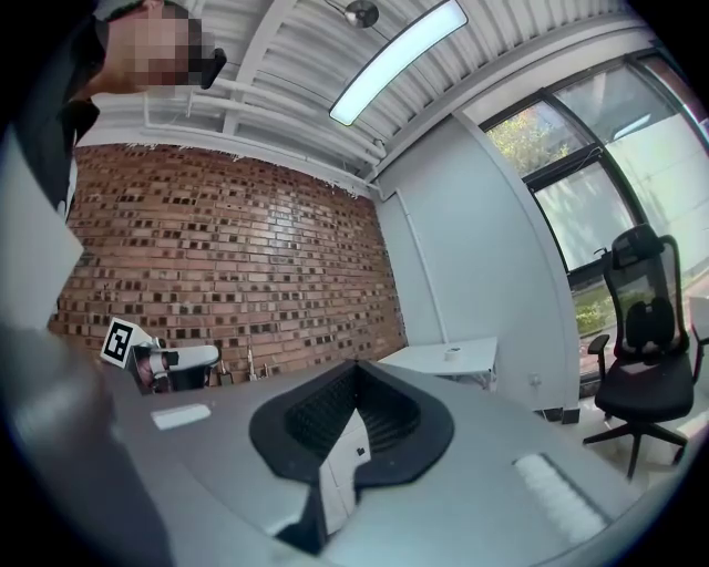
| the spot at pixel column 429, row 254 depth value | 4.7 ft. |
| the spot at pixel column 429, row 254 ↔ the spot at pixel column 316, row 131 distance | 4.9 ft. |
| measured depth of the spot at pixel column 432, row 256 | 4.6 ft. |
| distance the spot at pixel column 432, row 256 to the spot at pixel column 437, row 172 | 2.7 ft. |
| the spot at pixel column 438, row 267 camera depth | 4.5 ft. |
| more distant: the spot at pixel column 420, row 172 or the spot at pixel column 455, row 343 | The spot at pixel column 420, row 172. |
